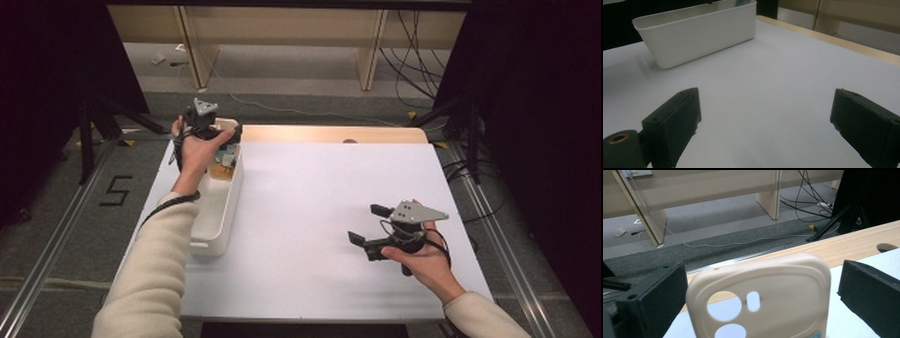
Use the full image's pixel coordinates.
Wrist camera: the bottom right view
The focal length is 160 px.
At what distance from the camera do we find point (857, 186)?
114.6 centimetres

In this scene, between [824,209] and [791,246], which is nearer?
[791,246]

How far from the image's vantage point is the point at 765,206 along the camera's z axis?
182.6 centimetres

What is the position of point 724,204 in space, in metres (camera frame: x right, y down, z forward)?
(-0.358, -0.654, 2.069)

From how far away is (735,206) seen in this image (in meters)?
2.034

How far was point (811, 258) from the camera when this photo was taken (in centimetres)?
8.5

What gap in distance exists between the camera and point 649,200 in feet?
4.008

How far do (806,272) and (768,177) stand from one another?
150.8 centimetres

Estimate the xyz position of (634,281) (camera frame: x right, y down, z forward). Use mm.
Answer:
(-904, 213, 1182)

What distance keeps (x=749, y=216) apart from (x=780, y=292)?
179.5 centimetres

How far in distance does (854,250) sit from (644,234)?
73.31 inches

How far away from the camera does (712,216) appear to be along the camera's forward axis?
6.095 feet

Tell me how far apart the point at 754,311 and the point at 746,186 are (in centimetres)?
147.9

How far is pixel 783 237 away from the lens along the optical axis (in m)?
1.493

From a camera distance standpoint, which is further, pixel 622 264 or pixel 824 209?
pixel 824 209

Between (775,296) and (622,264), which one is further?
(622,264)

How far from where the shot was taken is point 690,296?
80mm

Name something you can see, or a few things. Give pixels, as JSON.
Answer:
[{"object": "phone case", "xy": [758, 300]}]
